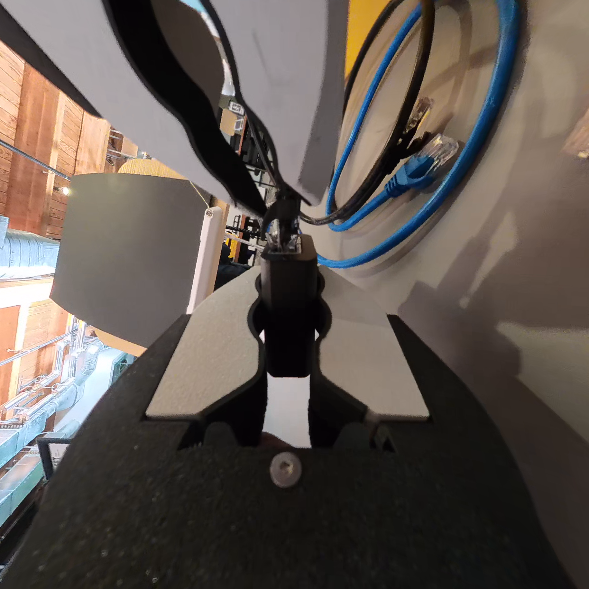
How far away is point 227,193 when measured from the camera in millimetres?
87

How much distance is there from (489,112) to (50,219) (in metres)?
5.51

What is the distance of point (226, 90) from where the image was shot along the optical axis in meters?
2.25

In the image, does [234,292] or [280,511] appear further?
[234,292]

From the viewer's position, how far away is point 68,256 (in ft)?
1.79

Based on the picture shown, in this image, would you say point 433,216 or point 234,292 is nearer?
point 234,292

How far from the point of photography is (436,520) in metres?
0.04

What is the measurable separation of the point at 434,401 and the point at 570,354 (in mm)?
43

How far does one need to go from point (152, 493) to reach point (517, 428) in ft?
0.33

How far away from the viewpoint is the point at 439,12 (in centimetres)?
15.2

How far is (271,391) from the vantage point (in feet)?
1.22

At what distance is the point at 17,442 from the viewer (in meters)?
3.18

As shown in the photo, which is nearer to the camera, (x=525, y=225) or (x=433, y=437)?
(x=433, y=437)

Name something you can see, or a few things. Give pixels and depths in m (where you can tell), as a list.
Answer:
- small black switch (289,315): 0.099 m
- blue cord (496,81)

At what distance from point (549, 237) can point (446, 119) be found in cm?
8.8

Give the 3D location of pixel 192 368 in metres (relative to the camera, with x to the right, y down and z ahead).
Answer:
(-0.029, 0.021, 0.073)

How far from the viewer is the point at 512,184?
95 millimetres

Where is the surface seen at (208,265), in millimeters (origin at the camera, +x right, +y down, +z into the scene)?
(-137, -46, 403)
